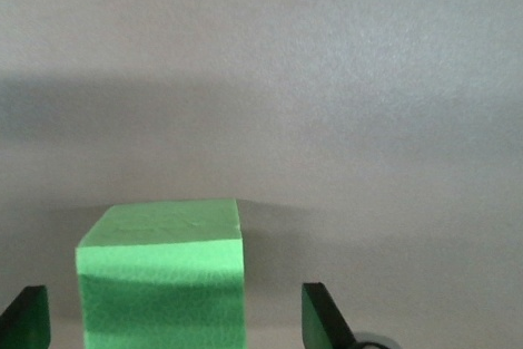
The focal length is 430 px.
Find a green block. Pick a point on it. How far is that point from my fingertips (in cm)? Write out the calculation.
Where the fingertips would meet: at (176, 290), depth ≈ 16.4 cm
Green block: at (159, 264), depth ≈ 15.0 cm
Ahead = object depth − fingertip depth = 15.0 − 16.4 = -1.4 cm
Right of the fingertips ≈ -0.5 cm
Down from the fingertips ≈ -1.4 cm
Total distance = √(ahead² + right² + down²) = √((-1.4)² + (-0.5)² + (-1.4)²) = 2.0 cm
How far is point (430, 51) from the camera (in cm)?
19.8
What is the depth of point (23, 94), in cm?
20.3
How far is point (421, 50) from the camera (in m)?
0.198
